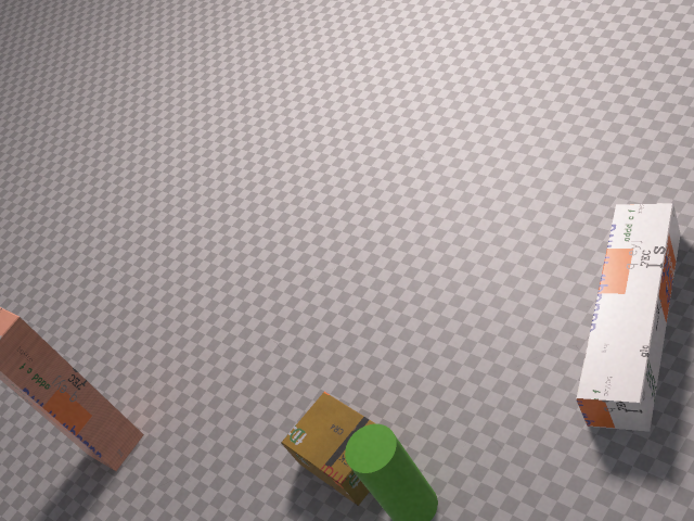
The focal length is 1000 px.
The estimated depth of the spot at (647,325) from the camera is 71.2 centimeters.
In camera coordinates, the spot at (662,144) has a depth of 86.7 centimeters.
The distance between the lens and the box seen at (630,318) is 72.1 centimeters.
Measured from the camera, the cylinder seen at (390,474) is 67.2 centimeters away.
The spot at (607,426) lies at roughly 71.4 centimeters from the camera.
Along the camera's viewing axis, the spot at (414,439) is 77.5 centimeters out.
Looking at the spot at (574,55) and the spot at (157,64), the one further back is the spot at (157,64).
